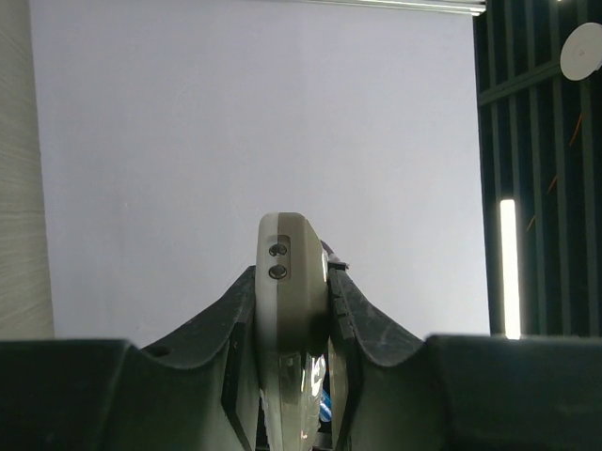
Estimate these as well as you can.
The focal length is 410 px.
From the lens, the spot at (554, 301) is about 2.36 m away.
Seen from the camera, the spot at (375, 46) lies at a depth of 0.88 m.
From where the picture was taken, the spot at (399, 232) is about 0.91 m away.
Between the spot at (501, 105) and the spot at (128, 26), the nearer to the camera turns out to be the spot at (128, 26).
From the viewpoint of this photo, the spot at (410, 92) is 0.91 m away.
